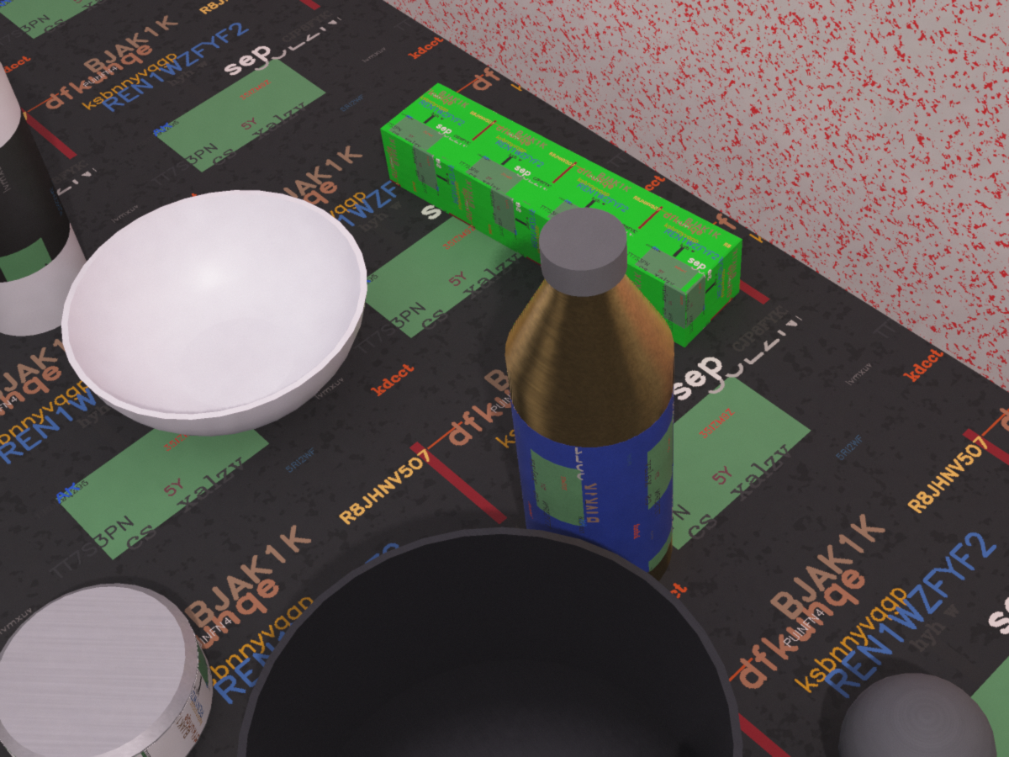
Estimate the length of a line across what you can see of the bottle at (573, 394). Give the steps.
Real size: about 6.1 cm
Opposite edges: (509, 394), (673, 394)
Size in the image = 673 - 509 = 164 px
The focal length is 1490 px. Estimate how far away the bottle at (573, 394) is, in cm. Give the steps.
Distance from the camera = focal length * real size / size in the image = 1490 * 6.1 / 164 = 55.4 cm
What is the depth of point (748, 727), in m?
0.60
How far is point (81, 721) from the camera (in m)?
0.58
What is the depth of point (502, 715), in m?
0.61
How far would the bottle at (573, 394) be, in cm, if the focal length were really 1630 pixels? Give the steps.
Distance from the camera = focal length * real size / size in the image = 1630 * 6.1 / 164 = 60.6 cm
